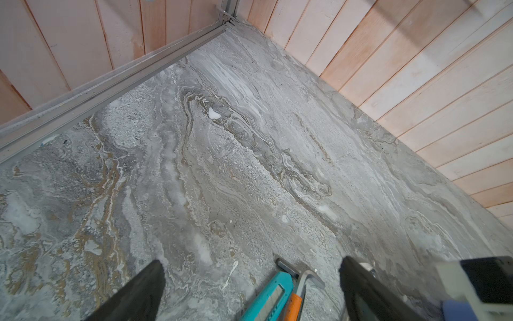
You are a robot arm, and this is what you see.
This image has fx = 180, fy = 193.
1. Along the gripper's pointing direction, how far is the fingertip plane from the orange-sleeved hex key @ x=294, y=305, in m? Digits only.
0.048
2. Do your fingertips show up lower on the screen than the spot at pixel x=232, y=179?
yes
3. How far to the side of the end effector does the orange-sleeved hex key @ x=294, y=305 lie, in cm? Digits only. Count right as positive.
4.7
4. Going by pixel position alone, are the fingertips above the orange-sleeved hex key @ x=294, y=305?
yes
